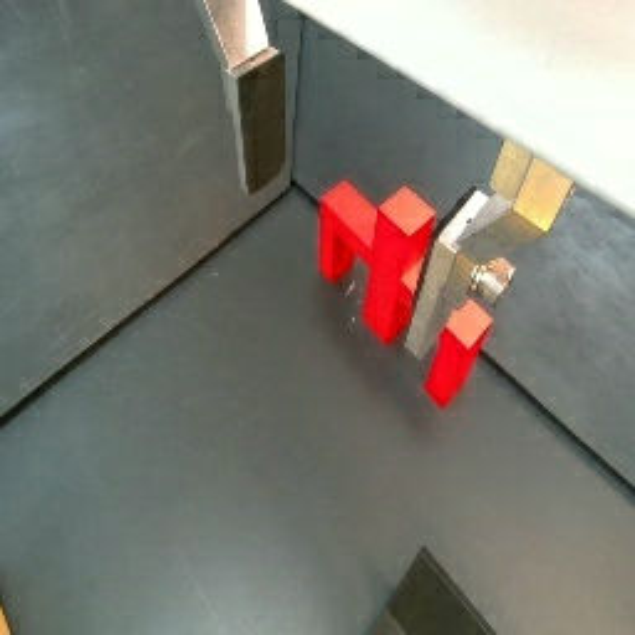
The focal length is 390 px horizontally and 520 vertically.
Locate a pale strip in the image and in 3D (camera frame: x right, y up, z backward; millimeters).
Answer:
(472, 63), at (30, 35, -70)

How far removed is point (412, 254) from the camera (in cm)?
28.7

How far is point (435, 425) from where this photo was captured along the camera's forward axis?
0.313 m

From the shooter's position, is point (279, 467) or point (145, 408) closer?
point (279, 467)

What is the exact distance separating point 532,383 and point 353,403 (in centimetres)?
14.7

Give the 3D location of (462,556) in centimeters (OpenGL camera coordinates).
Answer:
(10.6, -12.3, -26.7)

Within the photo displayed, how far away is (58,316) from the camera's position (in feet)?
1.061

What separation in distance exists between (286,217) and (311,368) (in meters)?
0.148

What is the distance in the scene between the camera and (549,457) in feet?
0.986

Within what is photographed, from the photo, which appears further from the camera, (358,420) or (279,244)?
(279,244)

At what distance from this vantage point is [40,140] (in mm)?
312

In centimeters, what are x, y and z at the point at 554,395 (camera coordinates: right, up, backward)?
(19.5, -4.5, -30.7)

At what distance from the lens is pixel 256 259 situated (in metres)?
0.396

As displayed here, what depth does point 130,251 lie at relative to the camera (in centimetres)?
35.0

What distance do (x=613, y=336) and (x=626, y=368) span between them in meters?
0.019

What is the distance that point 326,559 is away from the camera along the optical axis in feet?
0.869

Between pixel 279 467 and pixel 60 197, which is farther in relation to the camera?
pixel 60 197

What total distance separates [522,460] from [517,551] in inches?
2.15
